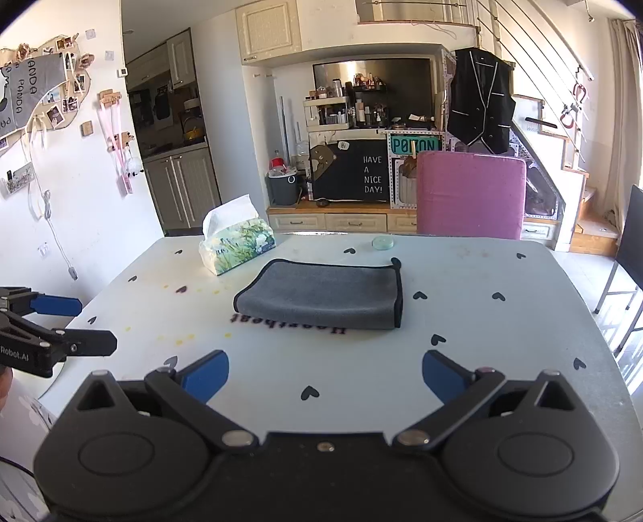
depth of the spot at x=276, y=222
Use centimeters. Its depth is about 248.1 cm.
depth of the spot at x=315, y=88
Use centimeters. Its depth is about 216.9 cm.
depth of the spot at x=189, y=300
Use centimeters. Its depth is about 60.5 cm.
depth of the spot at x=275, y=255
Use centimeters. Its depth is about 72.4 cm.
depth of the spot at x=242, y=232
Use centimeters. Its depth is about 69.6 cm.
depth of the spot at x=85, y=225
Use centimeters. Its depth is about 93.4 cm.
